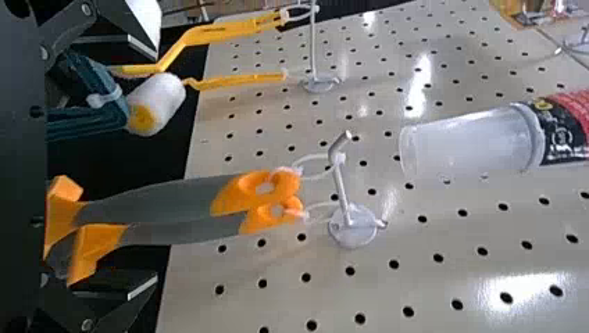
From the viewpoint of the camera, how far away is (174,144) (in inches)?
12.17

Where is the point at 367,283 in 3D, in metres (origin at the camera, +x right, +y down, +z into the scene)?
(0.043, 0.076, 0.191)

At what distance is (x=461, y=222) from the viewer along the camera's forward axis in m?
0.209

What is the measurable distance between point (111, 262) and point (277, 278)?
13.0 cm

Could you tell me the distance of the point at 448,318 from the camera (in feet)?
0.572

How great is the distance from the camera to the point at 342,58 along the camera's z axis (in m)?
0.349

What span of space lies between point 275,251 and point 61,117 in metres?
0.171

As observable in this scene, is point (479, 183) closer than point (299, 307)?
No

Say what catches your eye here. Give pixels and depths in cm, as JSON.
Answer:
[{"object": "hook", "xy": [338, 176], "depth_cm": 16.1}]

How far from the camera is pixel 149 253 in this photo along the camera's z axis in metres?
0.231

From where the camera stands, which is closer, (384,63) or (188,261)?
(188,261)

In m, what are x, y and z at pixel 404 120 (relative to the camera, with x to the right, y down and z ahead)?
(0.097, -0.041, 0.277)

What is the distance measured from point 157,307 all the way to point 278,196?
136mm

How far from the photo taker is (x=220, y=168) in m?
0.266

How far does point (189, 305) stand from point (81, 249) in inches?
2.97

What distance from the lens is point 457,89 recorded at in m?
0.294

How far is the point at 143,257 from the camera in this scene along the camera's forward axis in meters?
0.229
